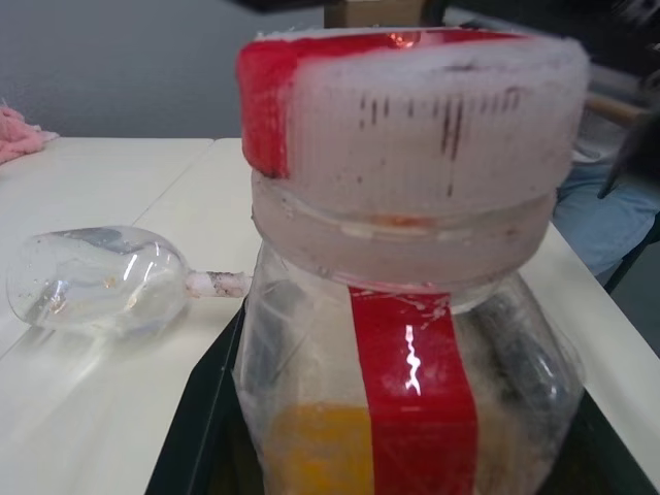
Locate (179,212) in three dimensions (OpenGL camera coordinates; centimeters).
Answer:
(-14.8, 3.7, -40.0)

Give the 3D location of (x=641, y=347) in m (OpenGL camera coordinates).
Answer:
(0.197, -0.061, -0.251)

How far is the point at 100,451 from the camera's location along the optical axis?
191 mm

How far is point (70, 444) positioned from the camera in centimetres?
19.3

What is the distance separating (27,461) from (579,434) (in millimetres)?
230

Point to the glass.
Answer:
(98,281)

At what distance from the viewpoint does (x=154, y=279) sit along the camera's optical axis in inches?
8.87

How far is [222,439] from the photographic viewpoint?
5.9 cm

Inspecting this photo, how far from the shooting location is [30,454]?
7.47 inches

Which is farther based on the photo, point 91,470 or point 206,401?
point 91,470

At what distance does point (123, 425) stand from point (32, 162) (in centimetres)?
50.3

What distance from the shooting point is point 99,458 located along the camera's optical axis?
0.616ft

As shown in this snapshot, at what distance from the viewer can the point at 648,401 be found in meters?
0.220

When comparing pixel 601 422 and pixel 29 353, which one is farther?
pixel 29 353

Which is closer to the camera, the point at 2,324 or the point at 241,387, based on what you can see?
the point at 241,387

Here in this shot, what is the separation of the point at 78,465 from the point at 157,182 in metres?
0.346

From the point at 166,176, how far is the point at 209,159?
7.0cm

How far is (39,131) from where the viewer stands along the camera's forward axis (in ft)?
2.061
